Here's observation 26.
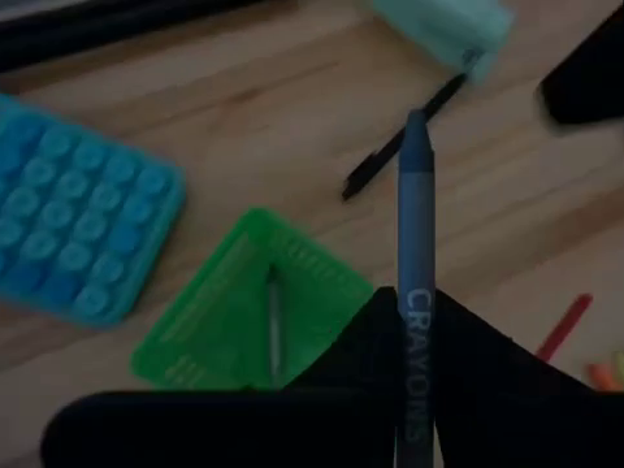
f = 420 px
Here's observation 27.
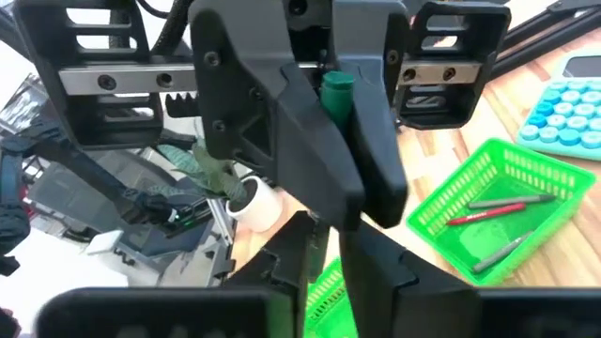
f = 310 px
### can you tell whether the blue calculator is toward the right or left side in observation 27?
right

